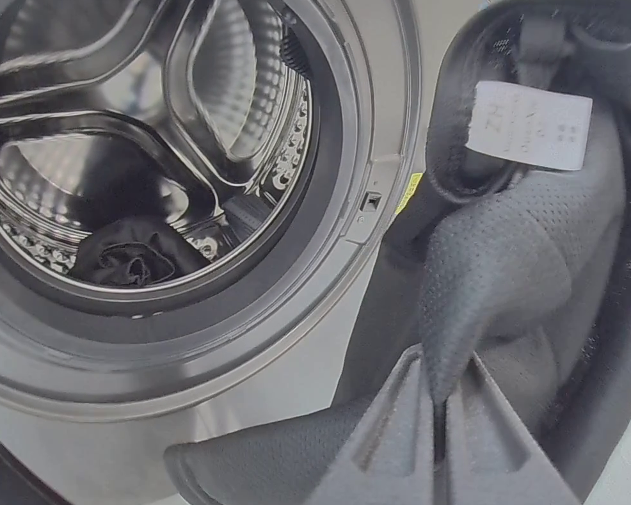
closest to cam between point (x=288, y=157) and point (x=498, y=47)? point (x=498, y=47)
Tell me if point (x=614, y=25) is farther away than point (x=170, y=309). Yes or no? No
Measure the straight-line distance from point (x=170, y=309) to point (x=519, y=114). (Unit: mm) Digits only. 353
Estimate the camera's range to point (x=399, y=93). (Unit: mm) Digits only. 274
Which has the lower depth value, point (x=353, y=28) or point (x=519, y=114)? point (x=519, y=114)
